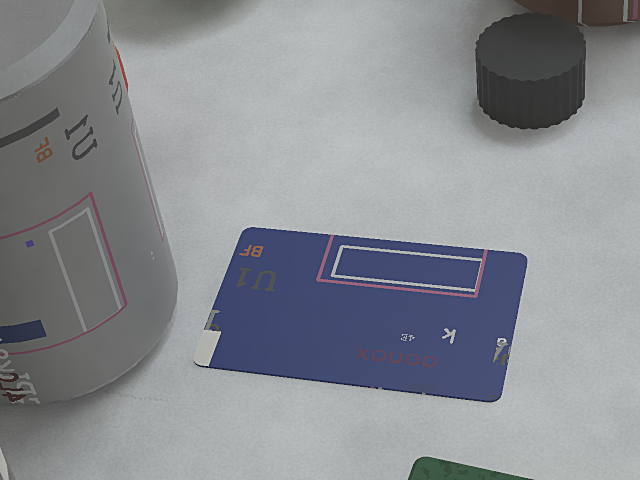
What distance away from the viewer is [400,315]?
0.39 meters

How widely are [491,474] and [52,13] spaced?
14.5 cm

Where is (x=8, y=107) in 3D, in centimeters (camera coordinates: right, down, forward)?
(-6.9, -2.9, 31.4)

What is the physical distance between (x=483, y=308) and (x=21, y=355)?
12.6 cm

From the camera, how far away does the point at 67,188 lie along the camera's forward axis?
1.107ft

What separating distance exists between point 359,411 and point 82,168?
98mm

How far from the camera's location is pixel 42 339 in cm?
36.4

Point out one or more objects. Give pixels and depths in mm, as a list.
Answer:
- card [366,313]: 396 mm

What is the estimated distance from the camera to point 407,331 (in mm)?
389

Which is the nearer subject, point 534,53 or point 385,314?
point 385,314

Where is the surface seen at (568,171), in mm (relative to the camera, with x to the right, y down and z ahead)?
(75, -21, 427)

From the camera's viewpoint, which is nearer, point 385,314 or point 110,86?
point 110,86

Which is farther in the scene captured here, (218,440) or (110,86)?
(218,440)

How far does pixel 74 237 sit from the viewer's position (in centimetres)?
34.7

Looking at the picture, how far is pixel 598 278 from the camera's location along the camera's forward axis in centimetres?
39.6

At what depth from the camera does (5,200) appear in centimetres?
33.0

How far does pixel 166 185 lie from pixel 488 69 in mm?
107

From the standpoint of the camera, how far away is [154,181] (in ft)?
1.46
